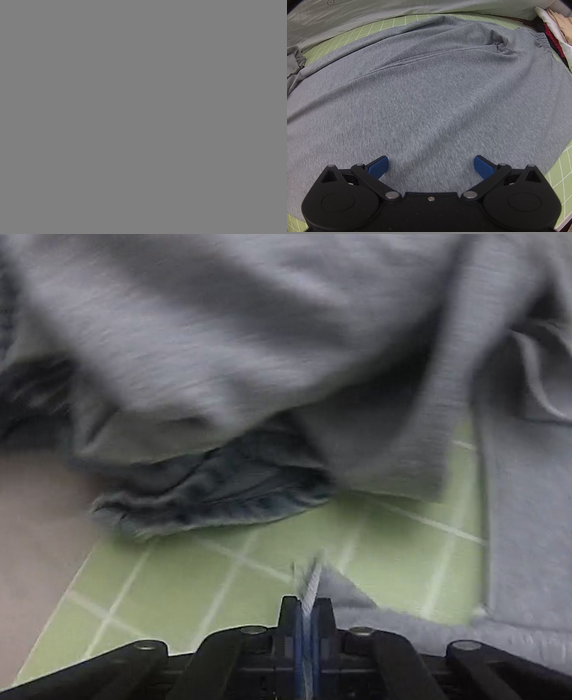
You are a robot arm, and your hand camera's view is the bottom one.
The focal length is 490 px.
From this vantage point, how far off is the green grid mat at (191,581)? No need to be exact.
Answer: 185 millimetres
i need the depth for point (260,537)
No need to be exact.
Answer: 194 millimetres
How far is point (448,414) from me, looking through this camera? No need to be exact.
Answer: 147 millimetres
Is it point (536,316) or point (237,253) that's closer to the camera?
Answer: point (237,253)
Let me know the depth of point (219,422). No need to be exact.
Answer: 127 millimetres
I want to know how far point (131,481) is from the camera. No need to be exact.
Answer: 180 millimetres
